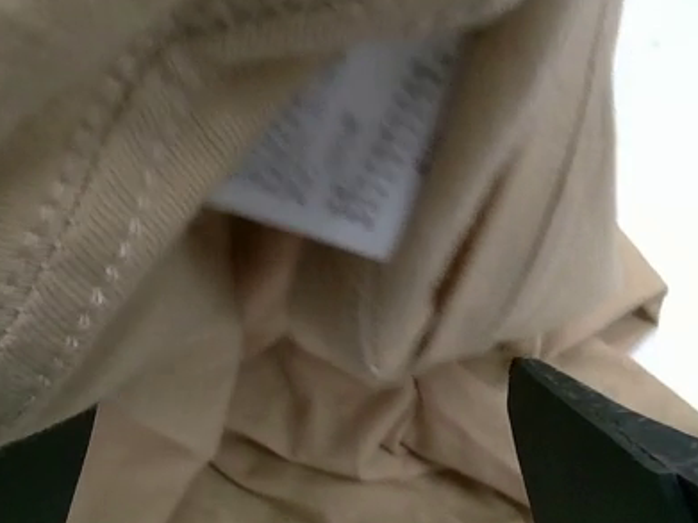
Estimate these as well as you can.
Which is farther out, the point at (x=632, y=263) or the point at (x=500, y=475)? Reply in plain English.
Comparing the point at (x=632, y=263) with the point at (x=500, y=475), the object at greater depth is the point at (x=632, y=263).
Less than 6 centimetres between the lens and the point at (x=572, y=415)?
no
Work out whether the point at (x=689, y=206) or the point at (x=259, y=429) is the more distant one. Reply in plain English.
Ranking the point at (x=689, y=206) and the point at (x=259, y=429) by depth, the farther comes out as the point at (x=689, y=206).
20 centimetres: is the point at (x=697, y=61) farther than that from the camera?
yes
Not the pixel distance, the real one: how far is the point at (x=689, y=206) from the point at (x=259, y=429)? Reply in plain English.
The 3D distance between the point at (x=689, y=206) and the point at (x=259, y=429) comes to 19.9 centimetres.
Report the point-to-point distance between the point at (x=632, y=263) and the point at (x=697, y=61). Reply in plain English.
The actual distance between the point at (x=632, y=263) and the point at (x=697, y=61) is close to 11.3 centimetres.
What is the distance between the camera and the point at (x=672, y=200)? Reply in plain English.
In camera coordinates, the point at (x=672, y=200) has a depth of 29.7 centimetres.
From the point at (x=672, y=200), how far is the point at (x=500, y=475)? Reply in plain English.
The direct distance between the point at (x=672, y=200) and the point at (x=500, y=475) works out to 14.1 centimetres.
